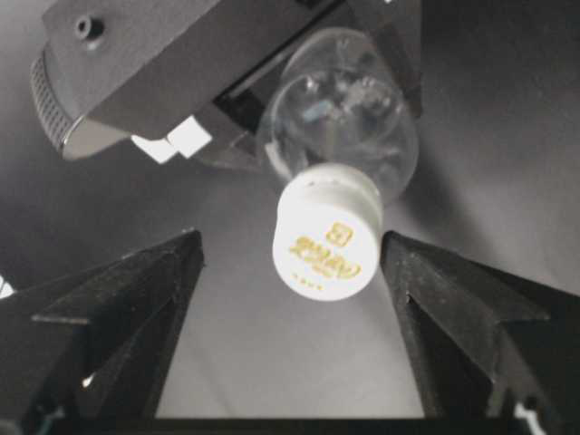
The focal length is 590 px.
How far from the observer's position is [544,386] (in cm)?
7.8

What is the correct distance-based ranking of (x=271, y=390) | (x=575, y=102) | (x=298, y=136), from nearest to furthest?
(x=298, y=136) < (x=575, y=102) < (x=271, y=390)

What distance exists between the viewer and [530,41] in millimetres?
317

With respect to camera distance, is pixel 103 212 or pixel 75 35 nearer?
pixel 75 35

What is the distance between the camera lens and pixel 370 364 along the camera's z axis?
431mm

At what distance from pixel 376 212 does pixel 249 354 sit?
295 mm

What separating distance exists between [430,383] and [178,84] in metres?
0.095

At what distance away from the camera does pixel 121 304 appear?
0.107 m

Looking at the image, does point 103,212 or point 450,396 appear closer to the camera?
point 450,396

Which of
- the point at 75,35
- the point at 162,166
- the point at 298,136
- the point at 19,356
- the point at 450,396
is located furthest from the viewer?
the point at 162,166

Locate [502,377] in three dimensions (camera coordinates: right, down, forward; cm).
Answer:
(3.4, 2.4, 9.3)

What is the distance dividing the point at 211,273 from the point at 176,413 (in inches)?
5.70

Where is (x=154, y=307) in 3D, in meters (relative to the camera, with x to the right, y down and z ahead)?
(-0.029, 0.018, 0.127)

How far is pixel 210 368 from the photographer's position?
0.453m

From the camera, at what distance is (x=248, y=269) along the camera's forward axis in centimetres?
40.6

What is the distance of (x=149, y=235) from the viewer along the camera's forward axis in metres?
0.404

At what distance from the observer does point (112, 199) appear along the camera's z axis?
0.395 m

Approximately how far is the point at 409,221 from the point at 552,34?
0.434 ft

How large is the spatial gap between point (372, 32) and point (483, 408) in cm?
16.7

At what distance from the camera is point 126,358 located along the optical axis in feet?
0.402

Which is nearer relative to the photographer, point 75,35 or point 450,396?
point 450,396

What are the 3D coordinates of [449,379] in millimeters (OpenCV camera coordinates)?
(33, 31, 120)

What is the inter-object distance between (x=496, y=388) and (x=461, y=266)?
0.028 metres
